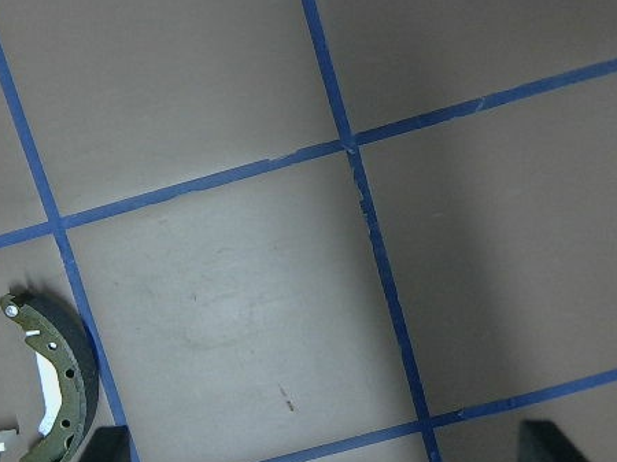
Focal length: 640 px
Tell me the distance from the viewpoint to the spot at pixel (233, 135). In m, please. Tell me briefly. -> The z-distance from the camera to the spot at pixel (233, 135) is 0.487 m.
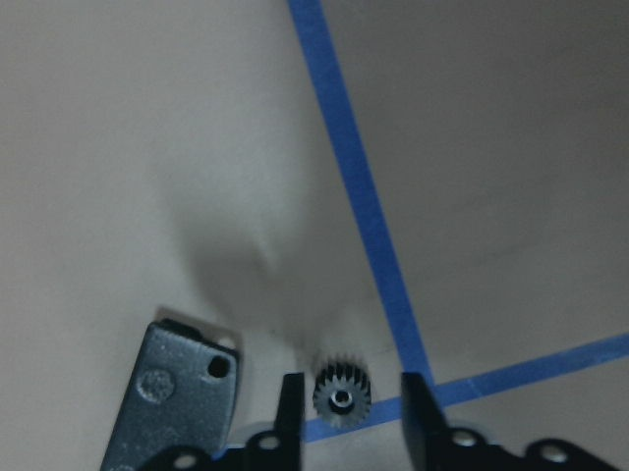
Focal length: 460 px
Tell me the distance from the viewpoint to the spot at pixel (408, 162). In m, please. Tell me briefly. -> The z-distance from the camera to the spot at pixel (408, 162) is 0.159 m.
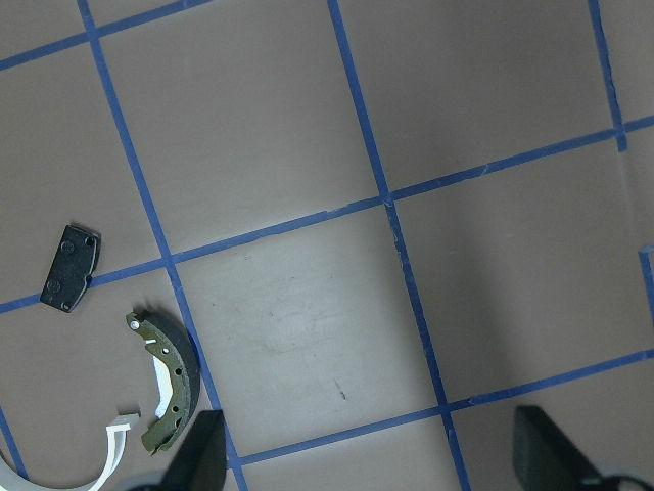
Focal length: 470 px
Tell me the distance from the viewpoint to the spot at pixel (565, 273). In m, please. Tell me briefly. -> The z-distance from the camera to the spot at pixel (565, 273) is 0.496 m.
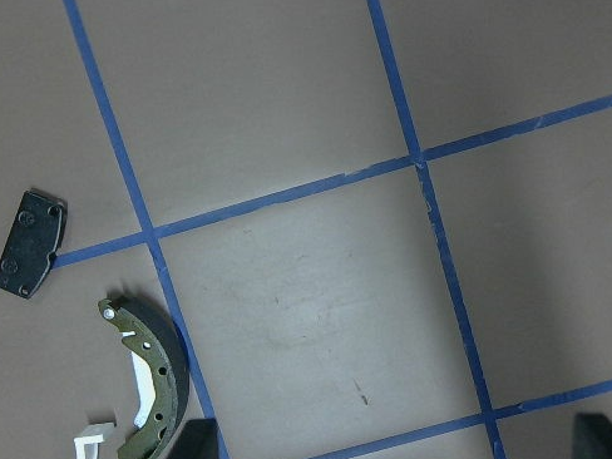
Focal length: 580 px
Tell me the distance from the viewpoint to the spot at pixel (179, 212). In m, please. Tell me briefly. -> The z-distance from the camera to the spot at pixel (179, 212) is 0.509 m.
